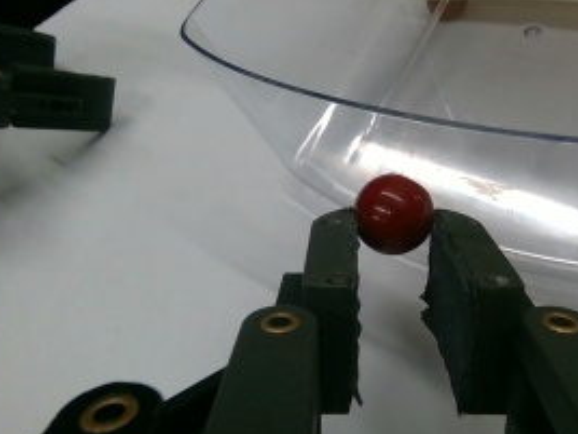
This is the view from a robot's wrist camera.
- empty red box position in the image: empty red box not found
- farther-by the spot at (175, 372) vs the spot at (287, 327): 7.2 centimetres
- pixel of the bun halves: not in this picture
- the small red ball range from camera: 8.7 centimetres
